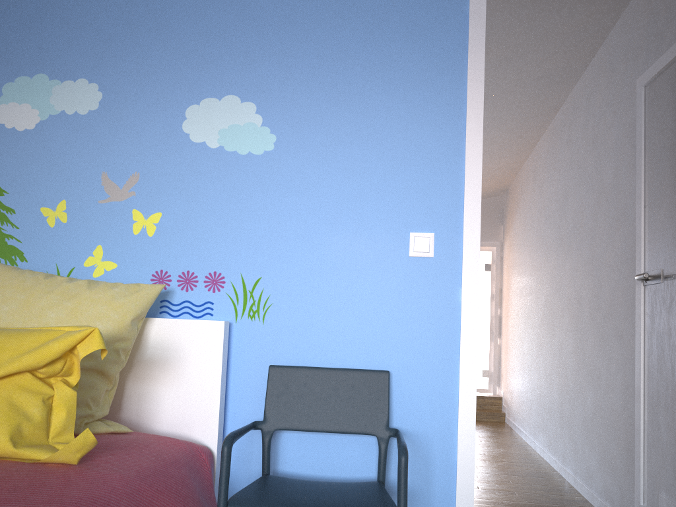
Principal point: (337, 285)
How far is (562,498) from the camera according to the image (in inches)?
157

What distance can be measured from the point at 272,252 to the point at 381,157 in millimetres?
489

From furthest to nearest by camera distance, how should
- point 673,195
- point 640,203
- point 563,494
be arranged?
point 563,494
point 640,203
point 673,195

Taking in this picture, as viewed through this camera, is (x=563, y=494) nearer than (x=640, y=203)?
No

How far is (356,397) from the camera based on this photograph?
6.09 ft

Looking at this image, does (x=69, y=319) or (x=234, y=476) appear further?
(x=234, y=476)

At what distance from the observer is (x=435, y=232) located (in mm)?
1931

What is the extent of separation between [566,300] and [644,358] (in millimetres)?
2127

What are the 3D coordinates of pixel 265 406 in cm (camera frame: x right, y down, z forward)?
(-23, 38, 186)

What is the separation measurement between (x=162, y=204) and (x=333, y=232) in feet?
2.03

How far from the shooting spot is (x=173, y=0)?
2.12m

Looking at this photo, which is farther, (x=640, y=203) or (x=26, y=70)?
(x=640, y=203)

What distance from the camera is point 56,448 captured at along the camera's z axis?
1392 millimetres

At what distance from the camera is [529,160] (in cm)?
649

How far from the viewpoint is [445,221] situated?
193 centimetres

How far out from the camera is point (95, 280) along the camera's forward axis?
6.79ft

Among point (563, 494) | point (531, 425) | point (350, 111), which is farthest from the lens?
point (531, 425)

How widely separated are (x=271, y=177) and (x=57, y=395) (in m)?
0.98

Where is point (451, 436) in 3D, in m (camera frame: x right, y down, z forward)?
(0.36, 0.48, 1.87)

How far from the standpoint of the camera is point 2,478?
1184 mm

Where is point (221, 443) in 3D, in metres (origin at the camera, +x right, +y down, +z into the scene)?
(-0.38, 0.52, 1.92)

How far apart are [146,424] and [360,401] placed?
27.8 inches

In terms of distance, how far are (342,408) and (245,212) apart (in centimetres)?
74
